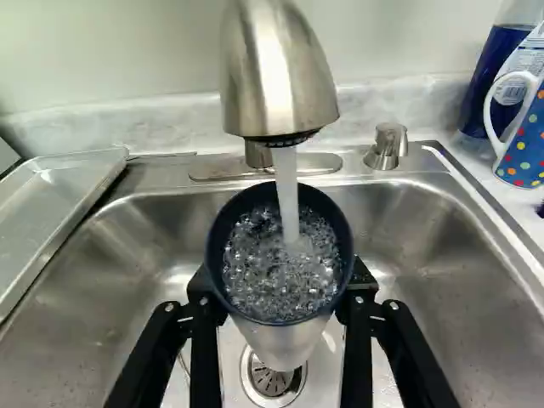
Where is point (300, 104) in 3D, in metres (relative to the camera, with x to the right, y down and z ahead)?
(0.008, -0.041, 0.077)

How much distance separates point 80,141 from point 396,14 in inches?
23.27

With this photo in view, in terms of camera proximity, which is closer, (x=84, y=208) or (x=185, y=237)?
(x=84, y=208)

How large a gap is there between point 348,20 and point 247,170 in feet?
0.864

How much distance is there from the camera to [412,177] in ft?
1.004

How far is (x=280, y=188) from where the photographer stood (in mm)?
110

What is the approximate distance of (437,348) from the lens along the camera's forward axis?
29.6cm

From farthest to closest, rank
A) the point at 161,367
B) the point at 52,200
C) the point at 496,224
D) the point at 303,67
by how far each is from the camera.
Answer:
the point at 52,200 → the point at 496,224 → the point at 161,367 → the point at 303,67

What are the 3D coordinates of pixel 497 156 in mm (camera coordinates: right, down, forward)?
(316, -80, 286)

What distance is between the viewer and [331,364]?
1.100 feet

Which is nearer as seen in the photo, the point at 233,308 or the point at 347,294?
the point at 233,308

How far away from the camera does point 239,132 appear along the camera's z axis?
8.4 cm

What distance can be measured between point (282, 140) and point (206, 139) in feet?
1.171

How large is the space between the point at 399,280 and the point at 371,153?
245 millimetres

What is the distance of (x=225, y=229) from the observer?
0.429 ft

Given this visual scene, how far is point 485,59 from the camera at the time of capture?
0.860 feet

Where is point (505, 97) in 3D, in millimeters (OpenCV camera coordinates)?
(318, -162, 272)

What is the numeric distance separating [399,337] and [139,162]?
46.8 centimetres

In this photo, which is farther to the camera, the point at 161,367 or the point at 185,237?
the point at 185,237

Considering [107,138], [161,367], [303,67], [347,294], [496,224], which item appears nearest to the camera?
[303,67]

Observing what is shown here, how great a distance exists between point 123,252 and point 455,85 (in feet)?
2.066

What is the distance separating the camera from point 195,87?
355 mm

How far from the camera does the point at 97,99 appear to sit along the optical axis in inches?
14.48
